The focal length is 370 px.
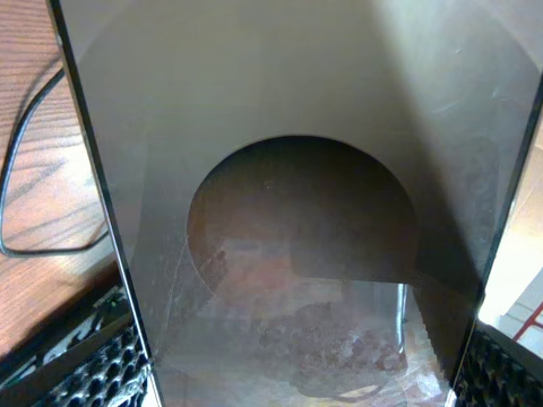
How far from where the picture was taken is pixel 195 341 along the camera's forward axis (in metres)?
0.09

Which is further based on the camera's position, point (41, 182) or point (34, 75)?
point (41, 182)

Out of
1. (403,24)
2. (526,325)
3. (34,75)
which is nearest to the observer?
(403,24)

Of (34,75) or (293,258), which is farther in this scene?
(34,75)

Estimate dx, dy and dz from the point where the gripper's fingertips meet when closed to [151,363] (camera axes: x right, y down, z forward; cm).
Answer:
(-3.8, 0.7, 0.0)

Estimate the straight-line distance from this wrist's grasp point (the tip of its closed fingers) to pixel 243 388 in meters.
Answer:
0.02

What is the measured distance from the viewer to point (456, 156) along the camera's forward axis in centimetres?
6.2

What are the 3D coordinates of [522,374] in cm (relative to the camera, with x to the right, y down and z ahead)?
(4.7, 3.2, 6.5)

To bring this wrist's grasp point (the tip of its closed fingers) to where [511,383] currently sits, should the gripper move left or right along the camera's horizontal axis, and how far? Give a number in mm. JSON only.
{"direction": "right", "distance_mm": 40}

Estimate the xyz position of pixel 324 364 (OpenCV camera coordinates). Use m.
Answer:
(0.013, 0.039, 0.088)

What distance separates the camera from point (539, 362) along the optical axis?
0.06 m

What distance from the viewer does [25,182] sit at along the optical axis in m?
0.32

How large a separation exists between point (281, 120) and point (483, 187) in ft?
0.13

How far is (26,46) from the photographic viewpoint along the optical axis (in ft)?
0.88

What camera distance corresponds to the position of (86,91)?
0.07m

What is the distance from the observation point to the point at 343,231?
0.07 metres

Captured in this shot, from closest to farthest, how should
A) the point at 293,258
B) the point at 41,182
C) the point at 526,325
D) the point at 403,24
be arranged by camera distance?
1. the point at 403,24
2. the point at 293,258
3. the point at 41,182
4. the point at 526,325

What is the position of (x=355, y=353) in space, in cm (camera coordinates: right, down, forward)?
(2.0, 3.5, 8.5)

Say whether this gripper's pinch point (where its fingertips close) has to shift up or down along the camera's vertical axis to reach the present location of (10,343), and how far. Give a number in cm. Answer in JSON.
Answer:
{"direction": "down", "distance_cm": 10.7}

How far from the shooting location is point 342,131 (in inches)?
2.45

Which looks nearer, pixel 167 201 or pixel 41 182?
pixel 167 201

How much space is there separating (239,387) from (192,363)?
1.4 cm

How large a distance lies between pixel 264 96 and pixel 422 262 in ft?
0.15

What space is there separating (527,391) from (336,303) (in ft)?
0.13

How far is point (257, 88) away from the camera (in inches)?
2.39

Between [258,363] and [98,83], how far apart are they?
70 millimetres
